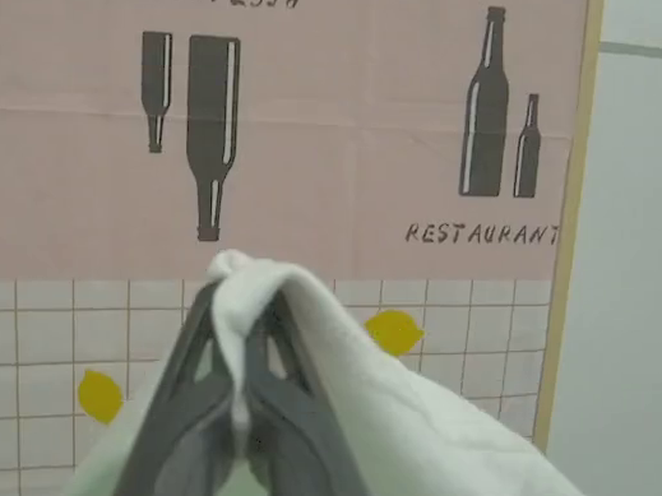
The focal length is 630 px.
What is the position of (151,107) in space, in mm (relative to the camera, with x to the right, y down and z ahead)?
(-141, -111, 478)

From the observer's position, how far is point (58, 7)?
442mm

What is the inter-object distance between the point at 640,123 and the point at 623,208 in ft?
0.35

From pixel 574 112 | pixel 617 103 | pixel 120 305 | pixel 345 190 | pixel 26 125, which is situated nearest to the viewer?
pixel 26 125

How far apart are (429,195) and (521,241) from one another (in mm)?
105

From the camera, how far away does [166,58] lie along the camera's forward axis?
47.7 cm

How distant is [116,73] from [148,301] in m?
0.18

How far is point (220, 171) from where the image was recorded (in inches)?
19.94

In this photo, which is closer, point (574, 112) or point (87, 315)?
point (87, 315)

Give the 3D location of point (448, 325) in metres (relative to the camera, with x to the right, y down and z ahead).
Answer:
(0.104, 0.071, 0.605)

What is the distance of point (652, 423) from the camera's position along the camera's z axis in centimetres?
94.5

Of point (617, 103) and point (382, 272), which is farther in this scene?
point (617, 103)

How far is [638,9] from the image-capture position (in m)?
0.83

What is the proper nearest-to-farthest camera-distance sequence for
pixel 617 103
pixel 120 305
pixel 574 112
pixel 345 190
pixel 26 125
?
pixel 26 125, pixel 120 305, pixel 345 190, pixel 574 112, pixel 617 103

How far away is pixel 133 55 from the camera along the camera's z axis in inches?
18.42

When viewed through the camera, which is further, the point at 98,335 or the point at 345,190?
the point at 345,190

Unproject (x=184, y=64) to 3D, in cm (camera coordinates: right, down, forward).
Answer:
(-11.5, -14.6, 48.3)

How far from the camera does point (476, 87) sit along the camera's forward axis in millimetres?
579

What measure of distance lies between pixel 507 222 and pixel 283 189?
0.21 m

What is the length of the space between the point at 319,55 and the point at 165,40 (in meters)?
0.13

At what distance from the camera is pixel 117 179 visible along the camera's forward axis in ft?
1.57

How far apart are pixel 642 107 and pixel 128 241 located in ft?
2.21

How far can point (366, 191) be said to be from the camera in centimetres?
55.6
